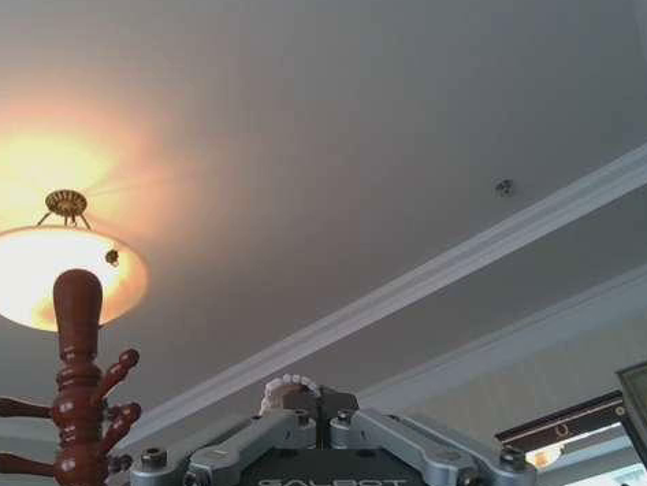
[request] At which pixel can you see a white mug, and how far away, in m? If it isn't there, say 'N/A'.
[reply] N/A
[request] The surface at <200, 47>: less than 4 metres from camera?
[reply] Yes
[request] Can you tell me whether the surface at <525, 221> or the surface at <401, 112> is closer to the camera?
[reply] The surface at <401, 112>
